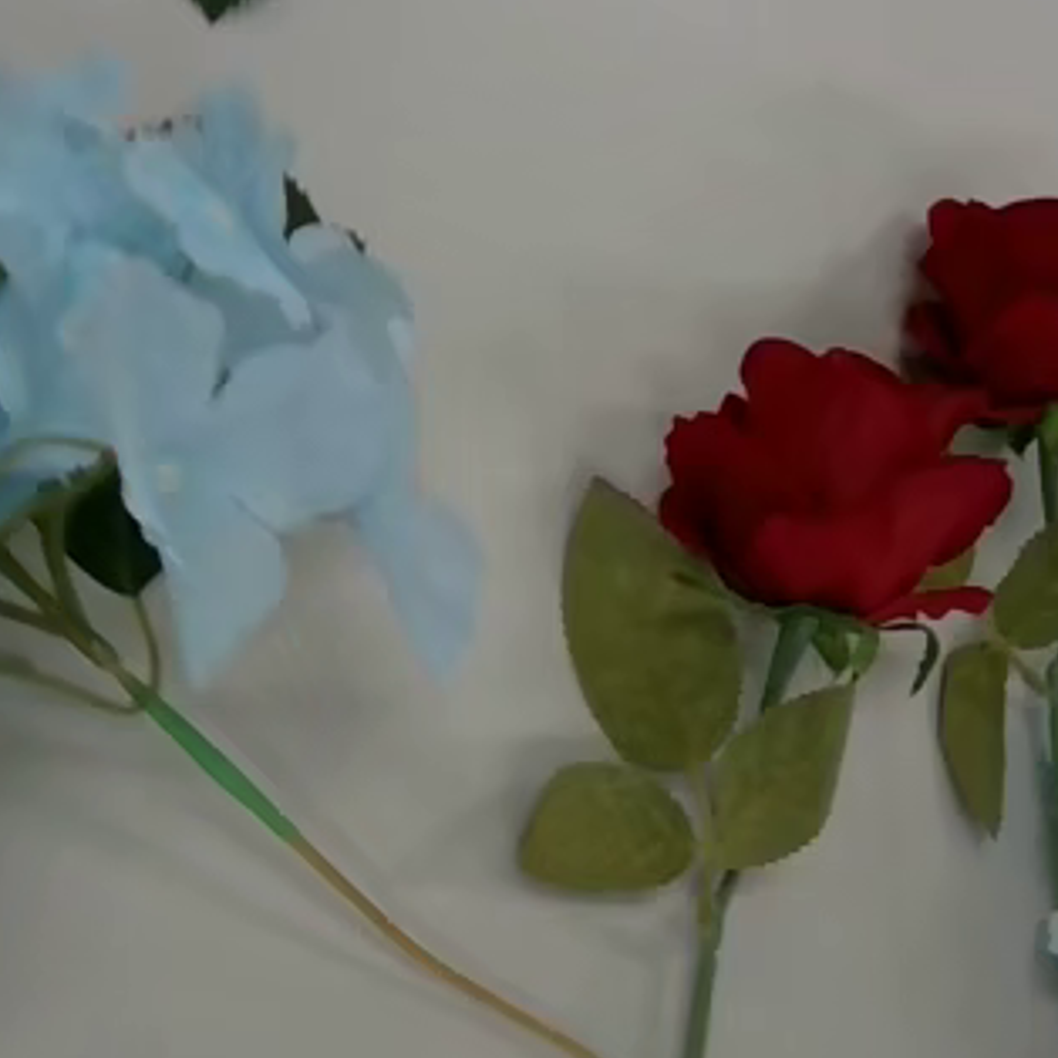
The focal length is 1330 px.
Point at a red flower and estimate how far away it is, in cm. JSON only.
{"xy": [837, 480], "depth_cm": 30.8}
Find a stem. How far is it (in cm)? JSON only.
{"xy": [153, 702], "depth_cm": 26.6}
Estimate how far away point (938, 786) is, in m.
0.400
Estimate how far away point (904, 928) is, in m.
0.390
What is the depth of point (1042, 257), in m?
0.352
